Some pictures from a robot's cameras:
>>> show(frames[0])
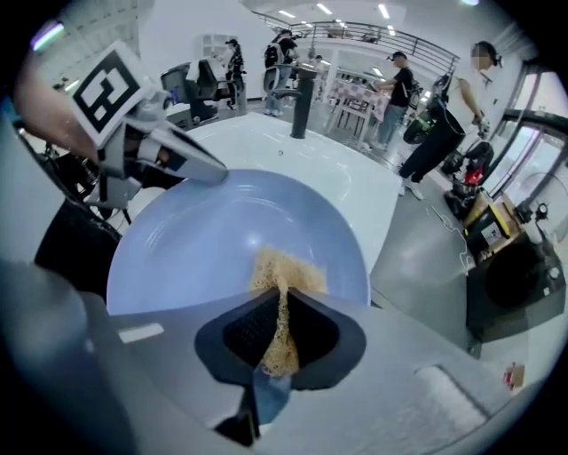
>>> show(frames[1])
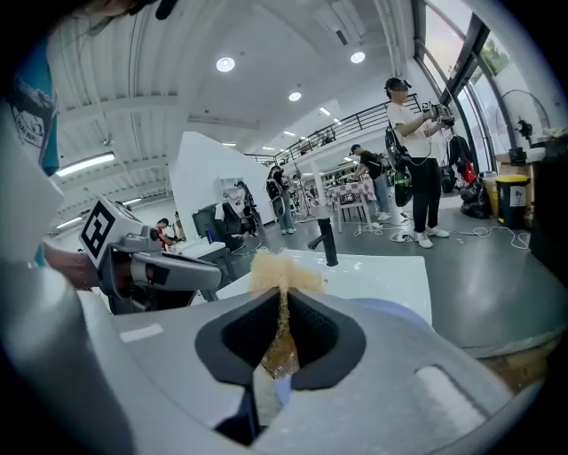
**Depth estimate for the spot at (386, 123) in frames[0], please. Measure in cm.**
140.4 cm

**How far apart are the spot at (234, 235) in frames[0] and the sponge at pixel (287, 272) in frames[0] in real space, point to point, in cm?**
7.8 cm

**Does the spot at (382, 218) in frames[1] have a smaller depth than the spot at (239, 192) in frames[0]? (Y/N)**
N

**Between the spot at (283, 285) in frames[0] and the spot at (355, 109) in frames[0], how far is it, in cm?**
202.4 cm

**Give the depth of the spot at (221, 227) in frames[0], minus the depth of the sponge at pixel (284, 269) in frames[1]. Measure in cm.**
4.0 cm

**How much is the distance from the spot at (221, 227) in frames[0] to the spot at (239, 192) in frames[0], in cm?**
5.1 cm

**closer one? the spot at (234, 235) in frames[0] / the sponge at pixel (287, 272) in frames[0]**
the sponge at pixel (287, 272) in frames[0]

